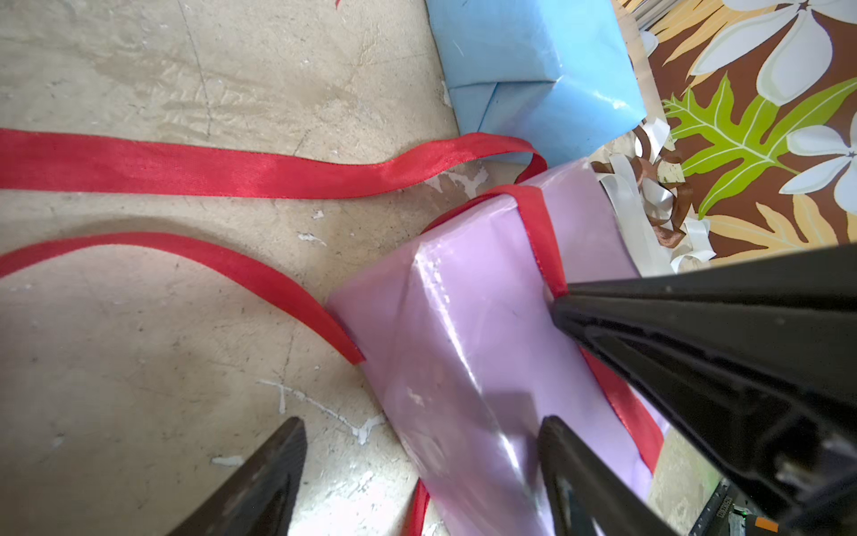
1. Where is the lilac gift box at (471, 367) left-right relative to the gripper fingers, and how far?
0.5 inches right.
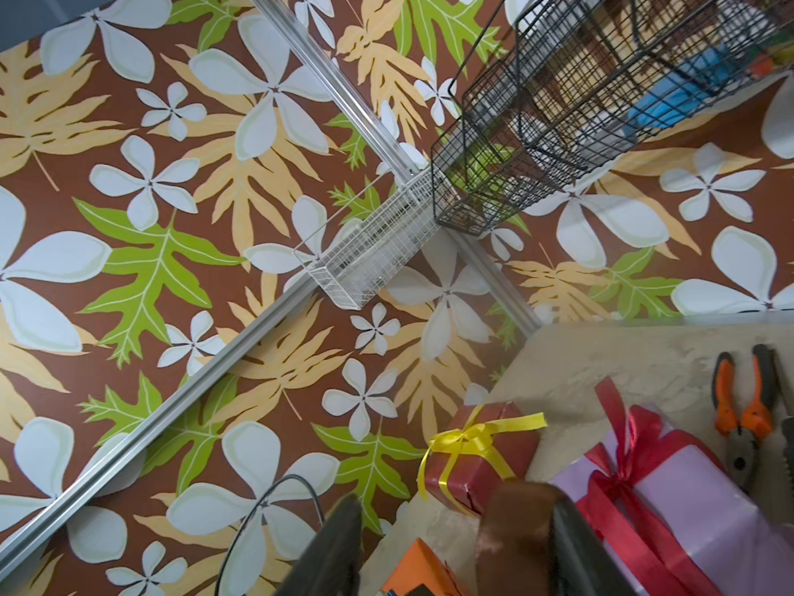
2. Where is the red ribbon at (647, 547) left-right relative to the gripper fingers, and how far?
5.3 inches right.
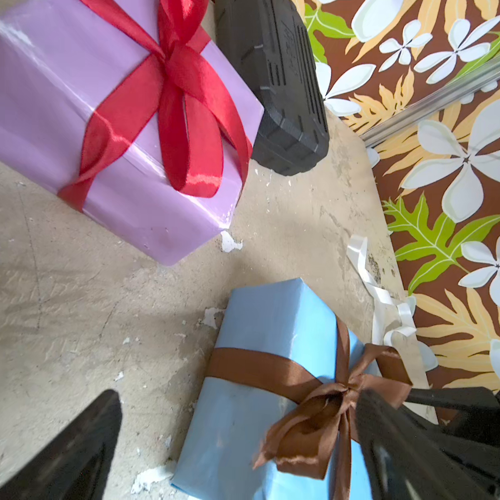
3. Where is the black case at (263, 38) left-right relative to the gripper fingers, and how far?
0.8 inches right.
